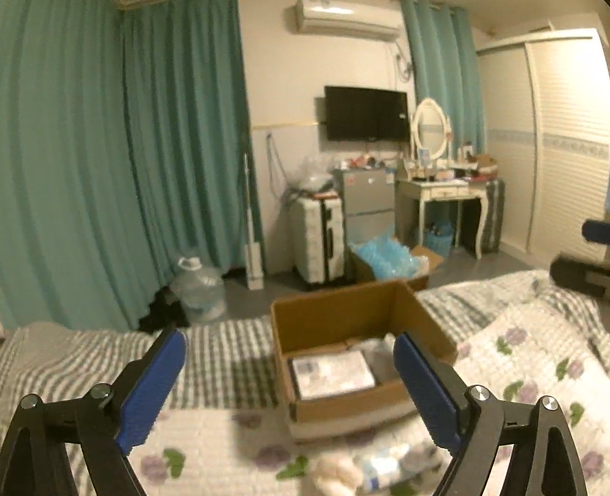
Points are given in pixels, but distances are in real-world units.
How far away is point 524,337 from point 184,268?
150.2cm

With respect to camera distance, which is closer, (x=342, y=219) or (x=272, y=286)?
(x=342, y=219)

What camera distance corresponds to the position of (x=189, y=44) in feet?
5.09

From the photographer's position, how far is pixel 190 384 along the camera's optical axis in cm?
39.0

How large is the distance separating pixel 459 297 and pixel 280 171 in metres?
1.67

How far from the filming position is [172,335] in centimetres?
9.5

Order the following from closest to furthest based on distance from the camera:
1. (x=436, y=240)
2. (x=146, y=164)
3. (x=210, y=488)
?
(x=210, y=488) → (x=146, y=164) → (x=436, y=240)

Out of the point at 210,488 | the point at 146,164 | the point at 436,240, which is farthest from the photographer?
the point at 436,240

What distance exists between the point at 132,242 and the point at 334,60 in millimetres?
1943

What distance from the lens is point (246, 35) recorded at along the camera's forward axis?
1.63 m

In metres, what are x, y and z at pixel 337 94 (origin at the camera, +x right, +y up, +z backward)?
(0.250, 1.103, -1.831)

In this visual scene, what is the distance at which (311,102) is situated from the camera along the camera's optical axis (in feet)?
6.18

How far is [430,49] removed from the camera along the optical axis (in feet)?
5.97

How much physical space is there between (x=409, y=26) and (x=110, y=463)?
9.084 feet

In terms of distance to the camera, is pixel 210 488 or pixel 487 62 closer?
pixel 210 488

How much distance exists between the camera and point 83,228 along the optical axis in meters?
1.03

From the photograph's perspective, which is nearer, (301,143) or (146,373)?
(146,373)

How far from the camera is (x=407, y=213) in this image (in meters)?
2.11

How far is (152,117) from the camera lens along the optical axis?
167.9 centimetres

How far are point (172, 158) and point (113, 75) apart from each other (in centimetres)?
78.8

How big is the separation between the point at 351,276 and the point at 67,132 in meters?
1.88

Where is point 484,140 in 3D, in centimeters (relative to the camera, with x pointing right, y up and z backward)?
(174.1, 103.2, -219.6)

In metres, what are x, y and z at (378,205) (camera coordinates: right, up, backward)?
(0.495, 0.286, -1.848)
